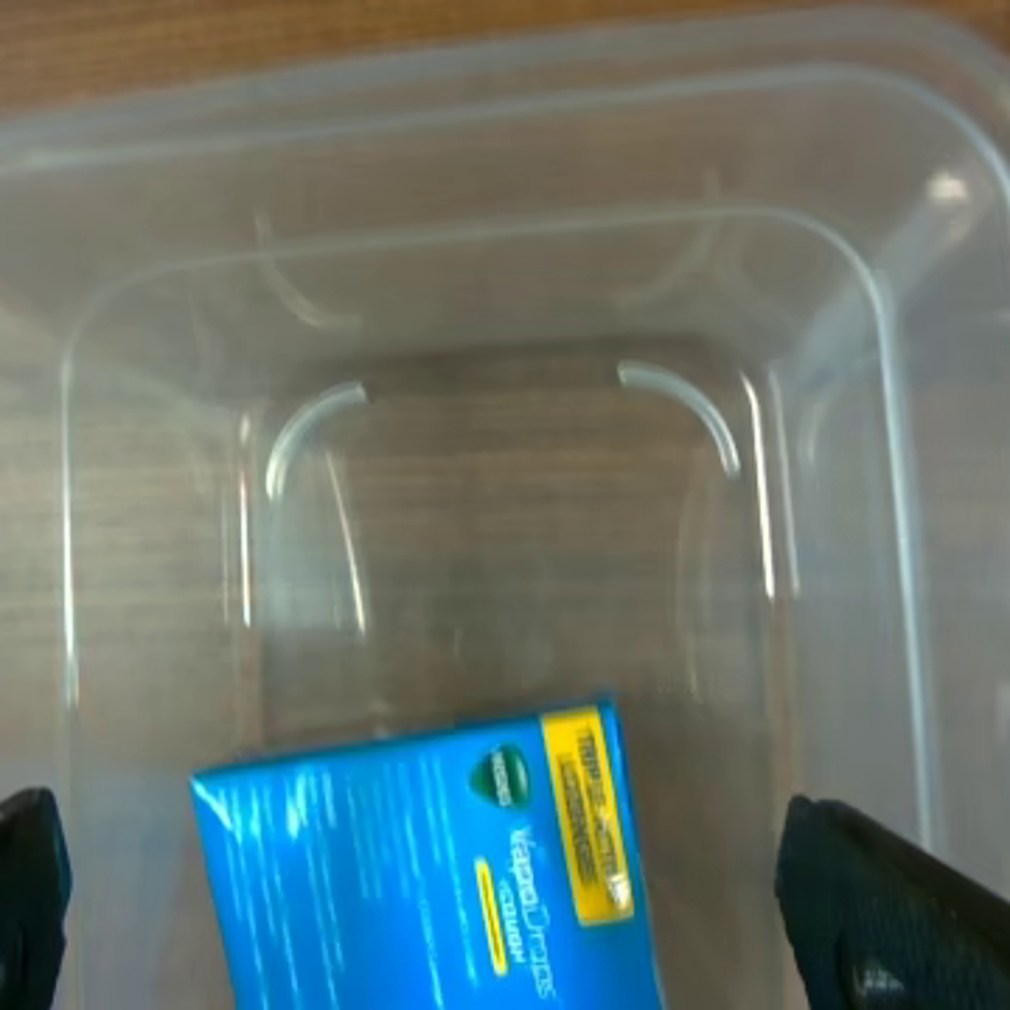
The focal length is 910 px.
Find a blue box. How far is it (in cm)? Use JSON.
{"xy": [427, 857], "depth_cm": 15.9}
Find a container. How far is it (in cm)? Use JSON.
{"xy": [483, 380], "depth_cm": 20.2}
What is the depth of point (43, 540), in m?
0.216
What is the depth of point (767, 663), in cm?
19.2
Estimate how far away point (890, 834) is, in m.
0.080
